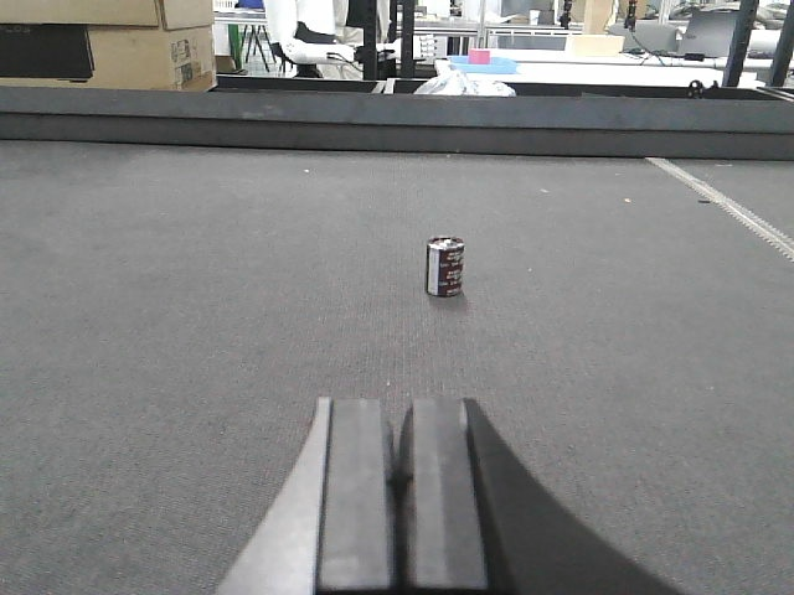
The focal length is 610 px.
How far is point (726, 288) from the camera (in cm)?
51.5
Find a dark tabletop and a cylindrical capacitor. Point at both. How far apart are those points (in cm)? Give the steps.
Dark tabletop: at (187, 321), depth ~ 44.9 cm
Cylindrical capacitor: at (446, 267), depth ~ 47.8 cm
Difference across the image ~ 19.6 cm
Depth difference = 47.8 - 44.9 = 2.9 cm
Total distance = sqrt(difference across the image**2 + depth difference**2) = sqrt(19.6**2 + 2.9**2) = 19.8 cm
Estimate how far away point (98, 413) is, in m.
0.353
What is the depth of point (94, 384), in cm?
37.9
